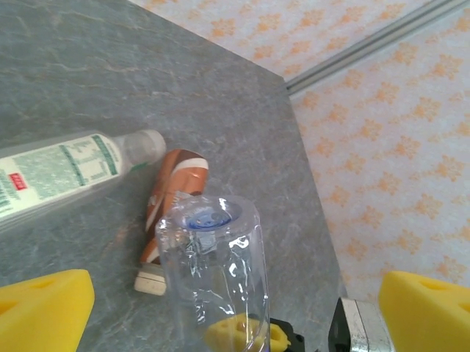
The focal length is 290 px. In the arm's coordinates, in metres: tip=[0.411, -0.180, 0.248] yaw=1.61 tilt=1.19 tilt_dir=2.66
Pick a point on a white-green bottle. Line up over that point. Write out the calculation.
White-green bottle: pixel (49, 175)
Spot straight below the gripper: (11, 308)
Error right in the image ≈ -0.021 m, after correcting for the viewing angle (in raw pixels, the point is right of the landing spot)
Error up in the image ≈ 0.088 m
Image right, in the arm's axes = (cos(yaw), sin(yaw)) = (cos(1.61), sin(1.61)) = (-0.039, 0.999)
Image up, in the arm's axes = (-sin(yaw), cos(yaw)) = (-0.999, -0.039)
Move = error right * image right + error up * image up = -0.021 * (-0.039, 0.999) + 0.088 * (-0.999, -0.039) = (-0.087, -0.024) m
New position = tip + move = (0.411, -0.180) + (-0.087, -0.024) = (0.324, -0.204) m
Distance to move = sqrt((-0.087)^2 + (-0.024)^2) = 0.090 m
Lined up before moving (within 0.02 m)? 0.090 >= 0.02, so no
